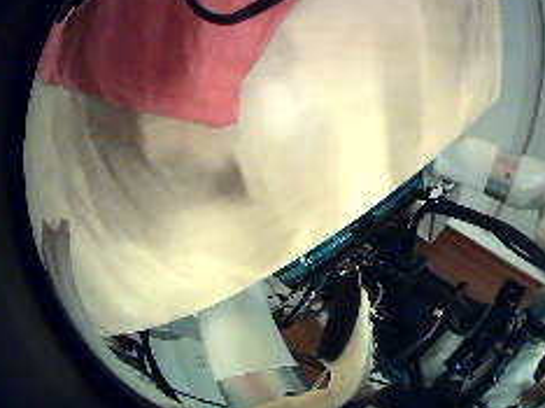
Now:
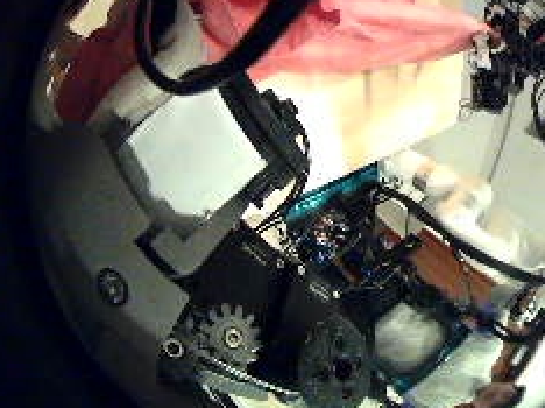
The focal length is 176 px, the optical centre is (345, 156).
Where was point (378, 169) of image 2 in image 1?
[424, 173]
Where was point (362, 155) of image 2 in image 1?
[417, 152]
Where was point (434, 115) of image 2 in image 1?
[487, 84]
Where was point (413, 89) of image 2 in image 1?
[472, 39]
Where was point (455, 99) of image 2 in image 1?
[499, 64]
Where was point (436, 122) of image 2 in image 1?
[488, 94]
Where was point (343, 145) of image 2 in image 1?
[389, 137]
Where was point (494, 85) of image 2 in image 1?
out of view
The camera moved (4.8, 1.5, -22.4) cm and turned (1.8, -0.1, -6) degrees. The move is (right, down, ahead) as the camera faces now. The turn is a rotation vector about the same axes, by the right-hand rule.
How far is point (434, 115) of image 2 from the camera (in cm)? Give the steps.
Match in image 1: (487, 84)
Lens distortion: too large to triangulate
Estimated depth: about 55.2 cm
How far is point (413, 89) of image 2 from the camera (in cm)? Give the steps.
Match in image 1: (472, 39)
Lens distortion: too large to triangulate
Estimated depth: about 44.8 cm
